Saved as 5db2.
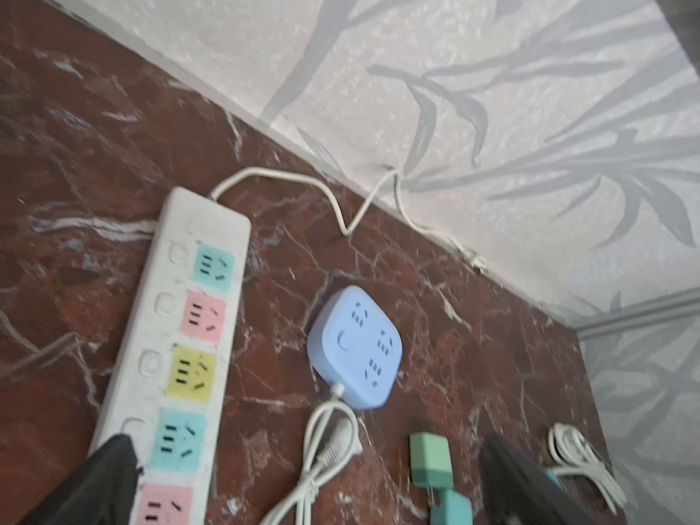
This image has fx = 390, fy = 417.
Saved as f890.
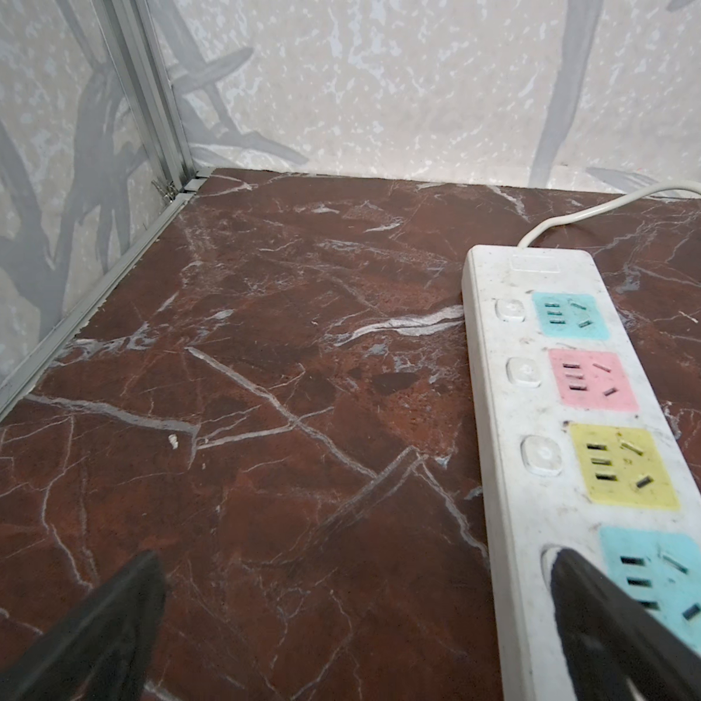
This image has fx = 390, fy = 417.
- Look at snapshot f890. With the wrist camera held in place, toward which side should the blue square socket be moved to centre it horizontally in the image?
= left
